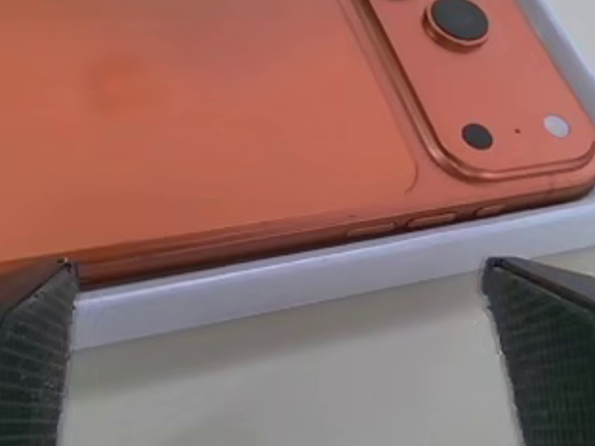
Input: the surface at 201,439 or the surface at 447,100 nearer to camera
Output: The surface at 201,439, I think.
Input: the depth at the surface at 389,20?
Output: Maybe 18.2 centimeters.
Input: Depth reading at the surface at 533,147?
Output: Approximately 16.9 centimeters.
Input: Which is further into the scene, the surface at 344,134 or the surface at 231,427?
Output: The surface at 344,134, I'd say.
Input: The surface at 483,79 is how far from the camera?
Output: The camera is 17.8 centimeters from the surface at 483,79.
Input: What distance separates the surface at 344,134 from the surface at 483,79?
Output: About 4.0 centimeters.
